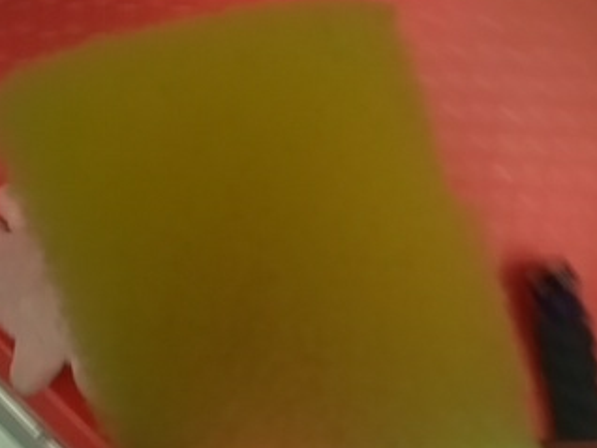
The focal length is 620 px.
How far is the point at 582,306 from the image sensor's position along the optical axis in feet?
0.63

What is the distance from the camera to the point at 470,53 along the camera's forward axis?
0.628ft

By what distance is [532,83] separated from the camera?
0.19 m

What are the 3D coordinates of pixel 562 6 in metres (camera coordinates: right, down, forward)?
(0.080, -0.067, 0.187)

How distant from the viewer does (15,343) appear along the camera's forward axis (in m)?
0.19

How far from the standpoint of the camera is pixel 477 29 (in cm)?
19.0

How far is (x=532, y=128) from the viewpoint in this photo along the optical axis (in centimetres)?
19.2

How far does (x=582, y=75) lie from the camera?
0.19 metres

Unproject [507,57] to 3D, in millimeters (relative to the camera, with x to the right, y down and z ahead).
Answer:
(64, -52, 190)

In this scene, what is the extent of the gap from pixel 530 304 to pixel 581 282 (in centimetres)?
1.9

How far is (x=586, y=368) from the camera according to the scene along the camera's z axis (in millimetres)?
188

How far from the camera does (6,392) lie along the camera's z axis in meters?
0.21

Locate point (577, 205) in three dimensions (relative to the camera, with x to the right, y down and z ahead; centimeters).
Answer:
(8.9, -0.7, 19.3)
